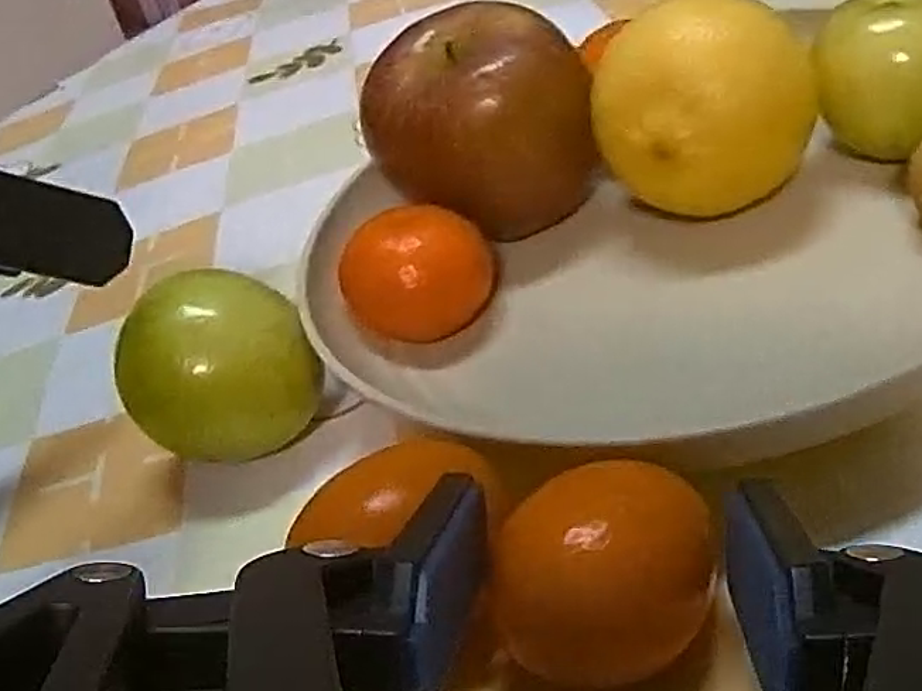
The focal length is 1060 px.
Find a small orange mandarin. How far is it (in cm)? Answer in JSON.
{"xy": [416, 272], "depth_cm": 24.6}
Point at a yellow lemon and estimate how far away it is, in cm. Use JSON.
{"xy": [703, 106], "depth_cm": 24.1}
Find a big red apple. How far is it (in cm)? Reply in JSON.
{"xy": [477, 117], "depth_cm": 25.9}
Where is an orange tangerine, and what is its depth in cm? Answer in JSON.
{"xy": [603, 570], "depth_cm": 13.6}
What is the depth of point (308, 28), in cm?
53.2
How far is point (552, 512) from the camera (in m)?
0.142
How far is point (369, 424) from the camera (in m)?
0.244
